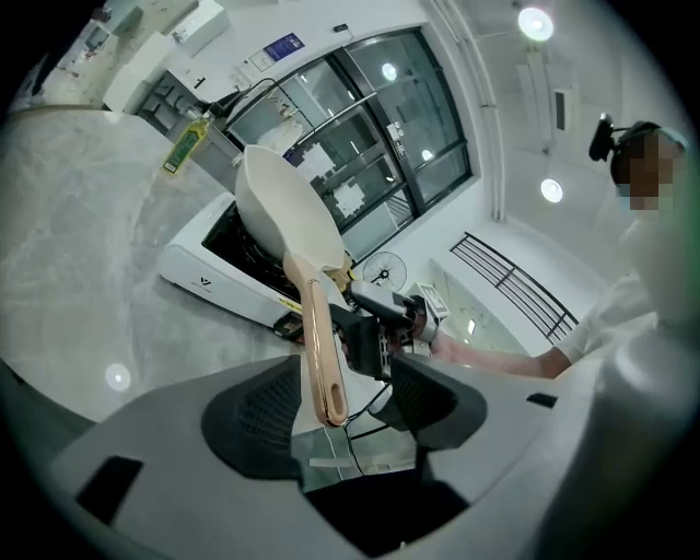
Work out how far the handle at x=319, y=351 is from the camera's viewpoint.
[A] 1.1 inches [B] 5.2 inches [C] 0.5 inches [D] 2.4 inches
B
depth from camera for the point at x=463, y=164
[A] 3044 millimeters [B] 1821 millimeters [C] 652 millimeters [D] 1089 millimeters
A
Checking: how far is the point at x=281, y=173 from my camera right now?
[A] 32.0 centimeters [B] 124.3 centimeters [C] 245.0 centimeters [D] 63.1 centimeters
A
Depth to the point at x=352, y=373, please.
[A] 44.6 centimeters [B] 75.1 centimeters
A
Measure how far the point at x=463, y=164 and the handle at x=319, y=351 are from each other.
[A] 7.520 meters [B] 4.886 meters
B
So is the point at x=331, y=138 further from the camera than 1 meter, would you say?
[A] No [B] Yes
B
